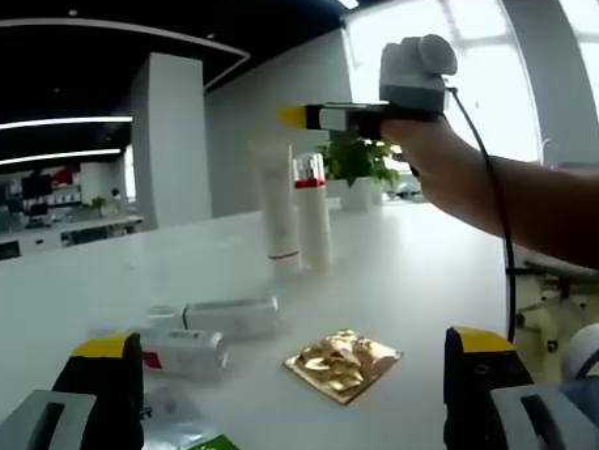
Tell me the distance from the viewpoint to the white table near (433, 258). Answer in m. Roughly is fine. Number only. 0.38
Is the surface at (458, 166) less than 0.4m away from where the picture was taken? Yes.
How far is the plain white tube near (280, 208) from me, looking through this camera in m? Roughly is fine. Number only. 0.35
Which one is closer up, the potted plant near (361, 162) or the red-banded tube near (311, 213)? red-banded tube
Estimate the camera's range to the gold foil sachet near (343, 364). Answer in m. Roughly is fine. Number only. 0.17
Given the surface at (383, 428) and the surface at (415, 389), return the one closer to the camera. surface at (383, 428)
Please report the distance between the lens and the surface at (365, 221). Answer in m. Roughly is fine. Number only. 0.79
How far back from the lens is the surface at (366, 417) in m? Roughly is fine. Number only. 0.12
